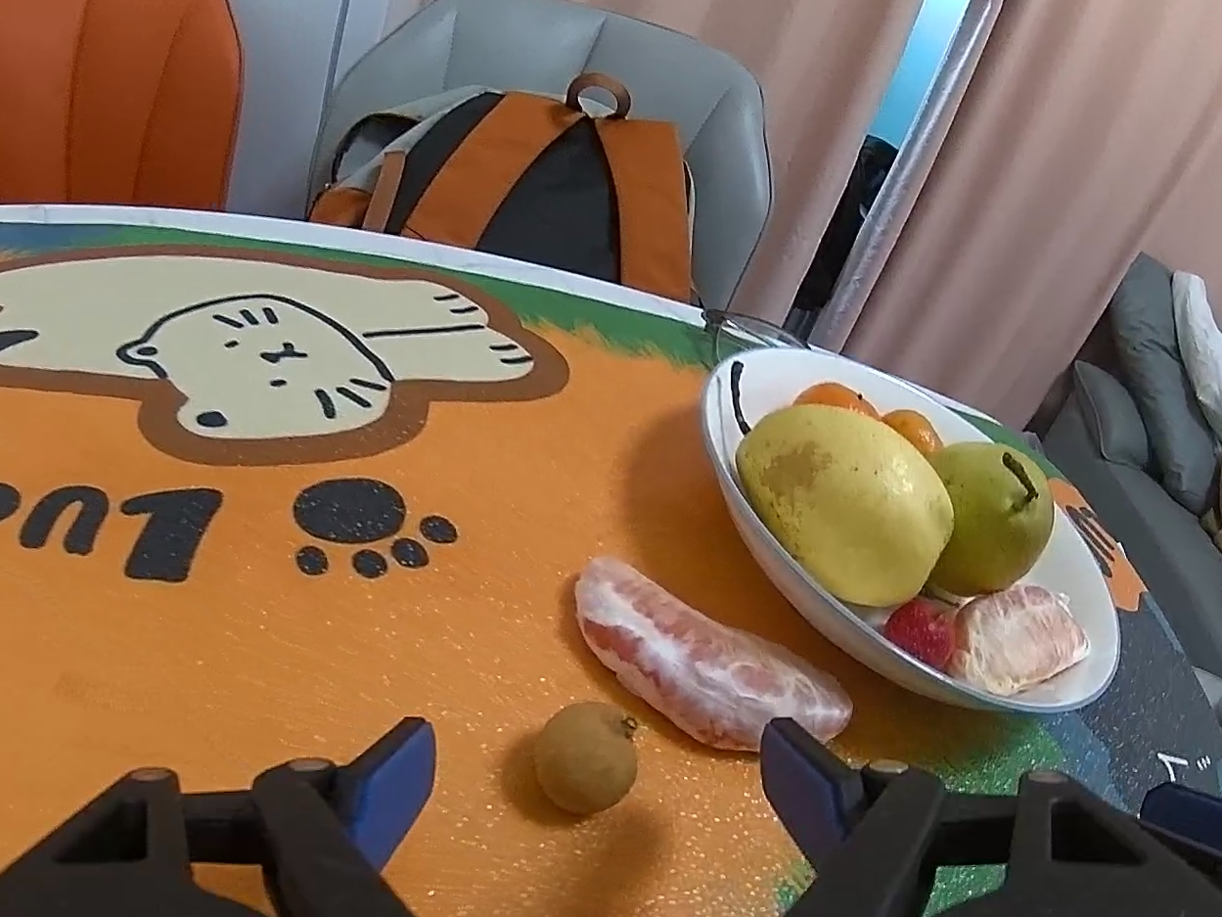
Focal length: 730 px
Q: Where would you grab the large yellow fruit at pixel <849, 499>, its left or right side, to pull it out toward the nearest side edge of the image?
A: right
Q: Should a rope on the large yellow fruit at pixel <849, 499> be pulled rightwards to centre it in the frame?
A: no
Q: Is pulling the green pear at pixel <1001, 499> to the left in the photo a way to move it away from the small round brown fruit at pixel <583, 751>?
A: no
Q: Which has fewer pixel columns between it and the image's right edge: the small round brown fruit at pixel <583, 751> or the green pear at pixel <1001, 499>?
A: the green pear
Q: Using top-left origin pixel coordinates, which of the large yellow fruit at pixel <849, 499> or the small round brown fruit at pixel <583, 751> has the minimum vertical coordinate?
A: the large yellow fruit
